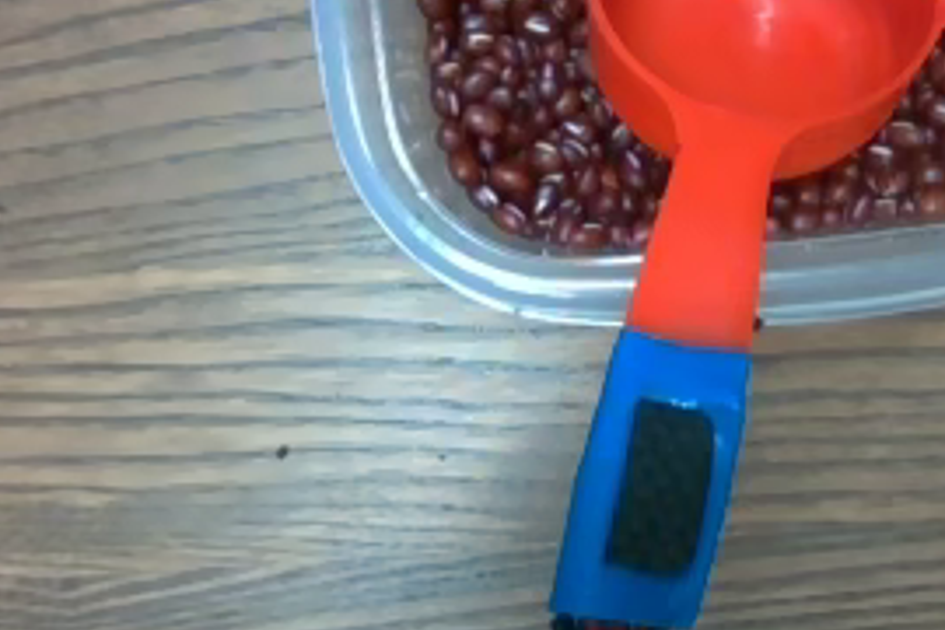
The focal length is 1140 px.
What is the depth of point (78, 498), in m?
0.27
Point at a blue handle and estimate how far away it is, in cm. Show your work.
Location: (670, 372)
Edge pixels: (621, 621), (685, 349)
Size in the image = sqrt((685 - 621)^2 + (621 - 349)^2) = 279 px
True size: about 4.3 cm
Depth = focal length * true size / size in the image = 1140 * 4.3 / 279 = 17.6 cm
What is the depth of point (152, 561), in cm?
27.5
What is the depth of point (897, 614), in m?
0.27
